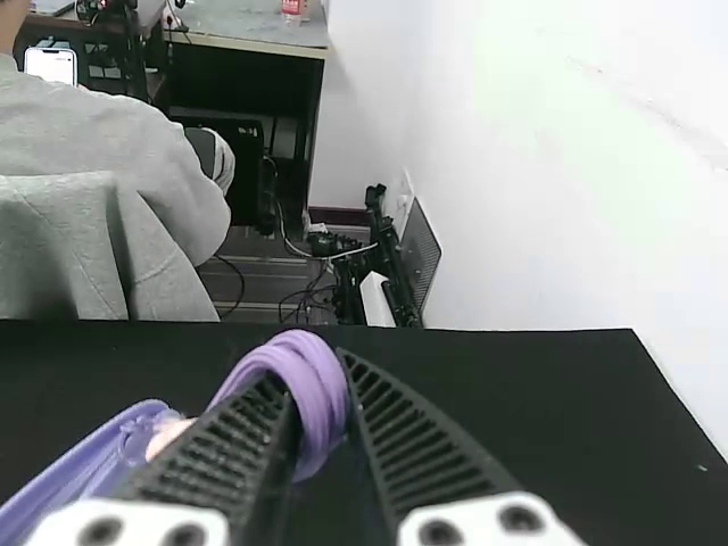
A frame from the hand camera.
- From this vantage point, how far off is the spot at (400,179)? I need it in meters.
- 1.713 m.
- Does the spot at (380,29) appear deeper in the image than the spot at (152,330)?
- Yes.
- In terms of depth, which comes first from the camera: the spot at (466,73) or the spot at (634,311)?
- The spot at (634,311).
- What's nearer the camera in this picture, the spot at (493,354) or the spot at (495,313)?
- The spot at (493,354).
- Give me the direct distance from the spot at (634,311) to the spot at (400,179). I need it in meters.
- 1.150 m.
